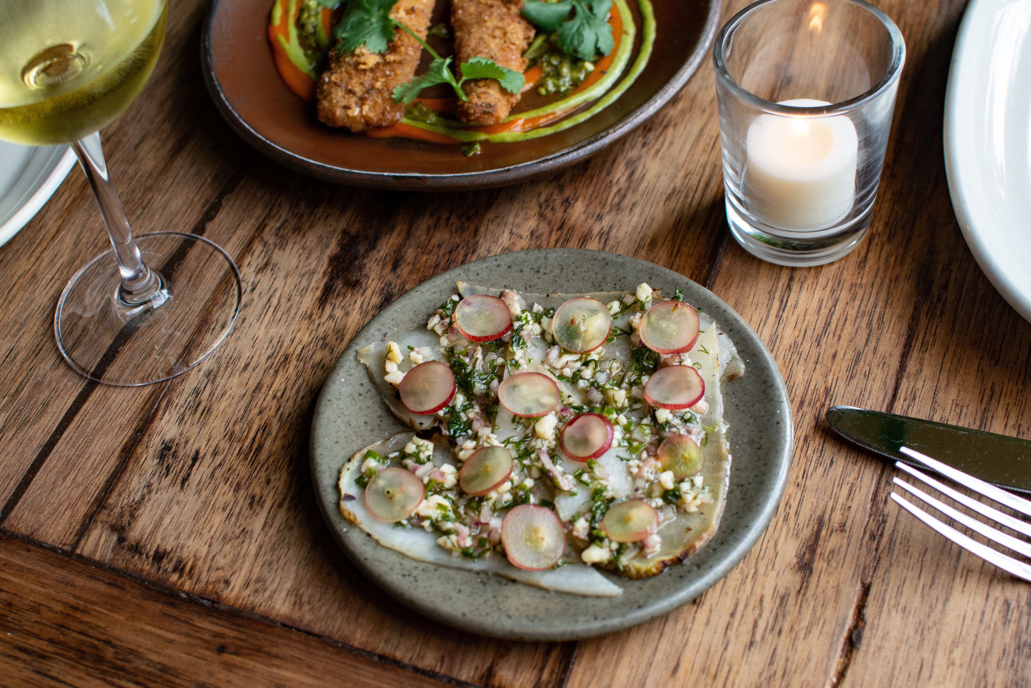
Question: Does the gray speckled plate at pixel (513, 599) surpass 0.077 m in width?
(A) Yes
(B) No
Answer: (A) Yes

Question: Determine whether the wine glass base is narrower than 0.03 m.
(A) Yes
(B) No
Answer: (B) No

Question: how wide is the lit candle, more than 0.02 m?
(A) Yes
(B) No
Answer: (A) Yes

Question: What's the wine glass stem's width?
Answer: 0.008 m

